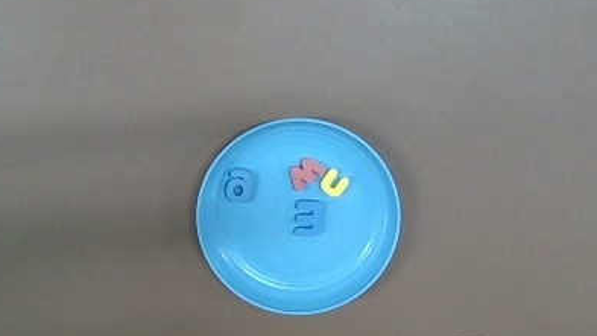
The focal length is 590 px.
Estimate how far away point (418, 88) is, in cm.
57.2
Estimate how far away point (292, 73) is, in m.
0.570
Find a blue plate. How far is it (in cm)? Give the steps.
Position in the image: (296, 199)
Edges: (196, 216), (400, 216)
Size in the image = 400 - 196 = 204 px
Physical size ≈ 19.7 cm
Depth = focal length · physical size / size in the image = 590 · 19.7 / 204 = 57.0 cm
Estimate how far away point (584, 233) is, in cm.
59.7
